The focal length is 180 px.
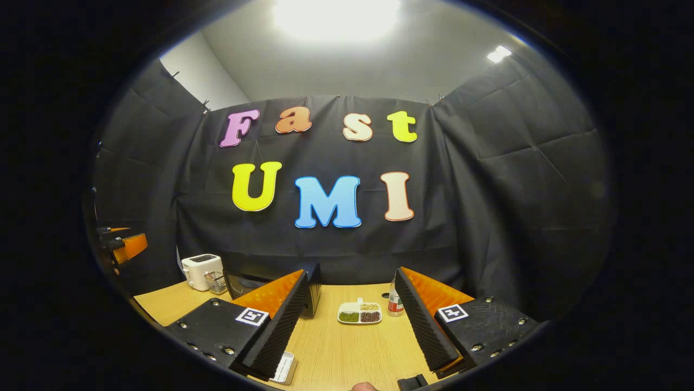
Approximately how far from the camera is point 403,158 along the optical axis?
93.8 centimetres

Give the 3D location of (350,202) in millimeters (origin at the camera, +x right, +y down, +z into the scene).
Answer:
(10, 18, 871)

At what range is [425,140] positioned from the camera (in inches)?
38.39

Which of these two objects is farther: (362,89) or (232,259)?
(362,89)

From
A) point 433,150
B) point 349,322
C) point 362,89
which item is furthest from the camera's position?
point 362,89

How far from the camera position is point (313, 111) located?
3.242 feet

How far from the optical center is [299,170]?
90.1cm

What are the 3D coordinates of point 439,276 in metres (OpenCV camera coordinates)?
(0.493, 0.471, 0.762)

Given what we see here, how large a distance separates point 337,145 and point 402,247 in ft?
2.343

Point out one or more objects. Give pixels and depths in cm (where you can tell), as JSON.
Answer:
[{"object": "oven", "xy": [244, 283], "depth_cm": 44.3}, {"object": "food tray", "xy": [359, 313], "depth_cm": 47.6}, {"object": "white toaster", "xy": [201, 270]}, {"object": "bottle", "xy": [396, 304], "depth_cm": 45.3}]

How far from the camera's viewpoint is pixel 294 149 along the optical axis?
92.3 cm

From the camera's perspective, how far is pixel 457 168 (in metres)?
0.827

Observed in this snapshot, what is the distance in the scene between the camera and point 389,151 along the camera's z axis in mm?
946

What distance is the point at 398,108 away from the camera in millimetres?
1054

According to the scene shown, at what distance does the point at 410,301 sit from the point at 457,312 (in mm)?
45

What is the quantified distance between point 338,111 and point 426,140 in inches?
24.14

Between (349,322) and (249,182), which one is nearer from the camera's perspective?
(349,322)

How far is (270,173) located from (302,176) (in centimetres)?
19.5
